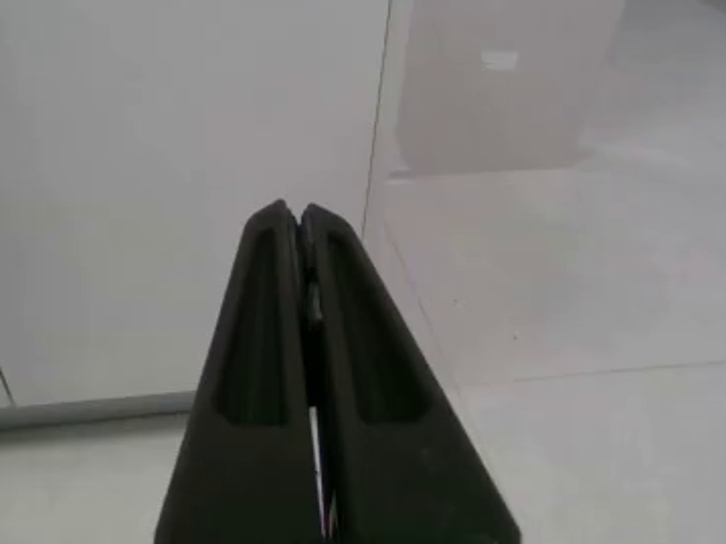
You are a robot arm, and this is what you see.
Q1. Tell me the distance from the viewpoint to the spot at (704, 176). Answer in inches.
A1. Approximately 51.4 inches.

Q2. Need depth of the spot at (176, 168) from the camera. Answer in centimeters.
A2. Around 55.2 centimeters.

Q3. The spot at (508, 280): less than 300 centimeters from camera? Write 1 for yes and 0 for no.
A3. 1

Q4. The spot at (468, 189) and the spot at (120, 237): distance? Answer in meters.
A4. Roughly 0.754 meters in a straight line.

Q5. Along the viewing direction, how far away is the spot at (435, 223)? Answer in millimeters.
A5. 1139 millimeters.

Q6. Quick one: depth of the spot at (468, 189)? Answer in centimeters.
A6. Its depth is about 121.1 centimeters.

